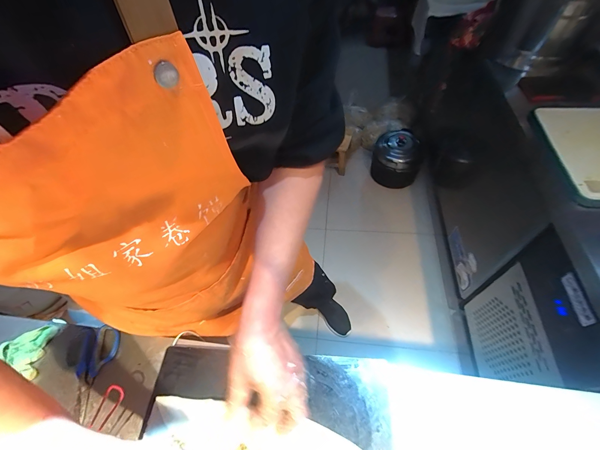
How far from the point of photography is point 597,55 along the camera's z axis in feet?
2.694

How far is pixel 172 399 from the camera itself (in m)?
0.464

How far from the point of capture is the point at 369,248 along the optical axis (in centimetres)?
167.0

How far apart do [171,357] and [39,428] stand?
0.779ft

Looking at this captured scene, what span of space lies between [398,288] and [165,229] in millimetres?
1382

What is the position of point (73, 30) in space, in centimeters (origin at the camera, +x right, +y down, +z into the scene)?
(-11.2, -9.6, 13.8)

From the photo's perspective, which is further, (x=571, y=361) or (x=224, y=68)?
(x=571, y=361)

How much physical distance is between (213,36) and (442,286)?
1448 millimetres

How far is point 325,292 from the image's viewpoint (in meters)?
1.158

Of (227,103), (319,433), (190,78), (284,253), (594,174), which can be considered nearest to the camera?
(190,78)

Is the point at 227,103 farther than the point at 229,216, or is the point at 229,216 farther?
the point at 229,216

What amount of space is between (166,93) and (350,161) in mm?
1808

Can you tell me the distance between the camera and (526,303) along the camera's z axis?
2.475 feet

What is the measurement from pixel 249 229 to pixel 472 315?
0.986 m

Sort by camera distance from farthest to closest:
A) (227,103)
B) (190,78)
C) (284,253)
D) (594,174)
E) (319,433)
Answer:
(594,174)
(319,433)
(284,253)
(227,103)
(190,78)

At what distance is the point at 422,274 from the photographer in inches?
57.42

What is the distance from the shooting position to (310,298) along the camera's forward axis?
119.0 centimetres

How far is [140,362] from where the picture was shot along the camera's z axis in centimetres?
54.2

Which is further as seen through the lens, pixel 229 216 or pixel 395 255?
pixel 395 255

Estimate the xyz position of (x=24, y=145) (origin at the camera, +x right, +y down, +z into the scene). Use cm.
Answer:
(-13.8, -4.0, 14.0)

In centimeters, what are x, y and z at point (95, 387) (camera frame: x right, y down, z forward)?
(-37.6, 30.0, 51.3)

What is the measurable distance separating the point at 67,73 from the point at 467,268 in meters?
1.251

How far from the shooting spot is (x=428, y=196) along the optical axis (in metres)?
1.579
